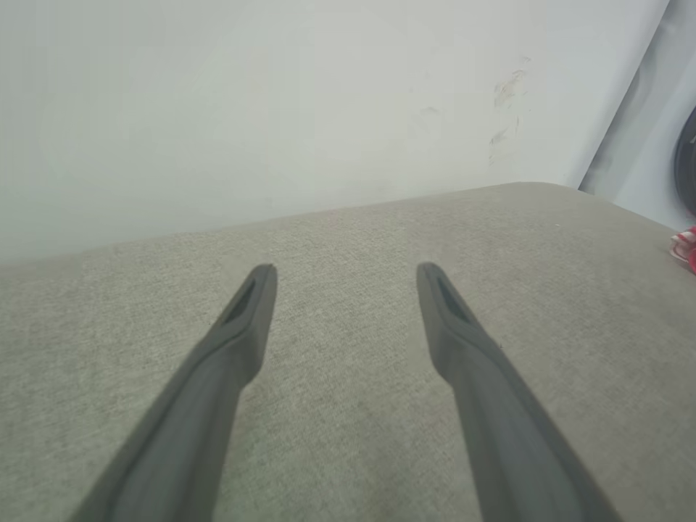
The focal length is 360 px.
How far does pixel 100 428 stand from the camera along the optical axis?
5.37 inches

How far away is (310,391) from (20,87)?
0.356m

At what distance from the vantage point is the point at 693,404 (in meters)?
0.178

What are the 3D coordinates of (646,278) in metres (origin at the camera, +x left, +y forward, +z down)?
(-0.255, 0.290, 0.015)

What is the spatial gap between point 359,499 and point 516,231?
0.944ft

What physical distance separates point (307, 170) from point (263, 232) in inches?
8.73

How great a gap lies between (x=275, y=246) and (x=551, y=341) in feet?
0.636

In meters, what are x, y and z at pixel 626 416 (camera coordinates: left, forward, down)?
(-0.136, 0.167, 0.077)

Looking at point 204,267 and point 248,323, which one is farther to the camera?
point 204,267

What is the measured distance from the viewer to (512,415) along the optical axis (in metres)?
0.064

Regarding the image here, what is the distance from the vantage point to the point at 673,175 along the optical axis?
2.816ft

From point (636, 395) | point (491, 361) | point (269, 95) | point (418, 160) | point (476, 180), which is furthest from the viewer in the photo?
point (476, 180)

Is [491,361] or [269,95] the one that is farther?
[269,95]

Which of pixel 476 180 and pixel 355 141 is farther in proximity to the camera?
pixel 476 180

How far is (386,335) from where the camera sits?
19.5 cm

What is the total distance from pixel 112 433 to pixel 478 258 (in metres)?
0.249

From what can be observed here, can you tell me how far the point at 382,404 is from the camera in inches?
6.23

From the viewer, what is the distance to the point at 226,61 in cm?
36.4

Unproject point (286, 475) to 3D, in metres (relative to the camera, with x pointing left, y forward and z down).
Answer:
(0.022, 0.130, 0.077)

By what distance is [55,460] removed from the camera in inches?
4.91

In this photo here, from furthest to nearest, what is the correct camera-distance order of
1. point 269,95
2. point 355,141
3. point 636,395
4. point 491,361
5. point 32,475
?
point 355,141 → point 269,95 → point 636,395 → point 32,475 → point 491,361

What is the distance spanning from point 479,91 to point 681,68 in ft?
1.819

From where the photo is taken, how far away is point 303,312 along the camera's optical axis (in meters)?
0.204
